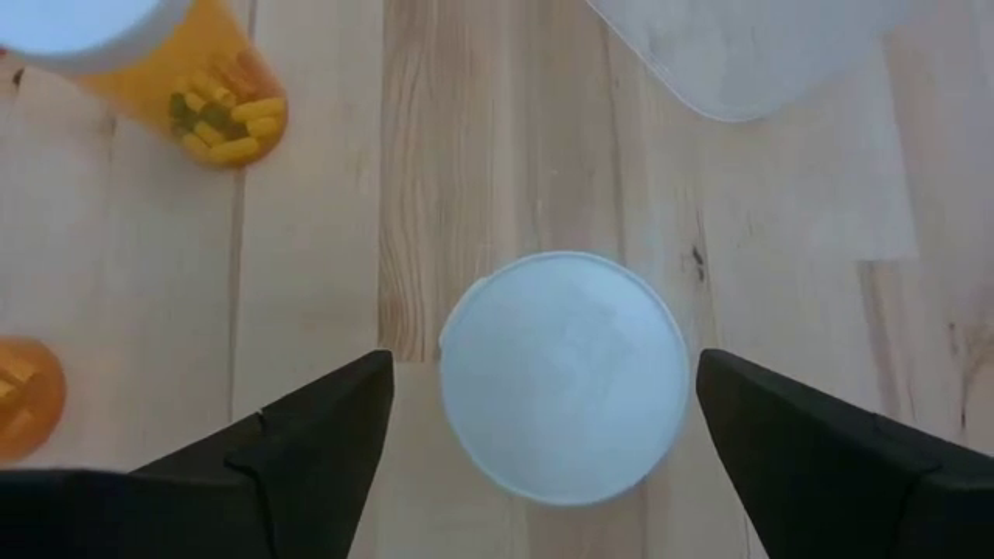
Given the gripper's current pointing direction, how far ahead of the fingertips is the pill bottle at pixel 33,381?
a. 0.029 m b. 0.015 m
a.
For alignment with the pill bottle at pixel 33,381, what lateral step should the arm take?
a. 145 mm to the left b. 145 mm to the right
a.
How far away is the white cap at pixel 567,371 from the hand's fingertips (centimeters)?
2.0 cm
